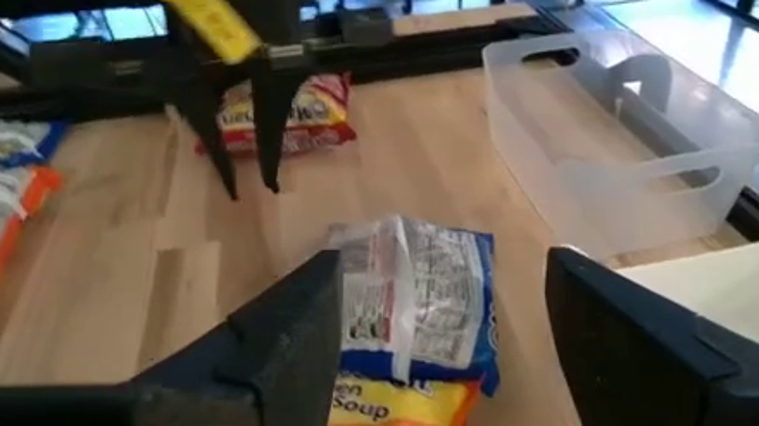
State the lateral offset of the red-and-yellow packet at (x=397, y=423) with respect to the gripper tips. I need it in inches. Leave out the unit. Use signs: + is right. -0.5
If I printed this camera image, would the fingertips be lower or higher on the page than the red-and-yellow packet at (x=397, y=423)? higher
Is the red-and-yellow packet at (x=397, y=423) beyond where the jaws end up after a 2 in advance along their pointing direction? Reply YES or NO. YES
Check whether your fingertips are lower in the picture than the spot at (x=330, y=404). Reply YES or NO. NO
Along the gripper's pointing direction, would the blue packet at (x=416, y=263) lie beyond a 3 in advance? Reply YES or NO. YES
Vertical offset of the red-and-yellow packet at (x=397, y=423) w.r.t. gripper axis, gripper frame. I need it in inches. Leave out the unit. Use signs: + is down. 5.2
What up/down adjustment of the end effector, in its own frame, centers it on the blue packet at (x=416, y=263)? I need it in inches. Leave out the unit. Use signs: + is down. 3.9
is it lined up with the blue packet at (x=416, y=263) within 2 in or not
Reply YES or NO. NO
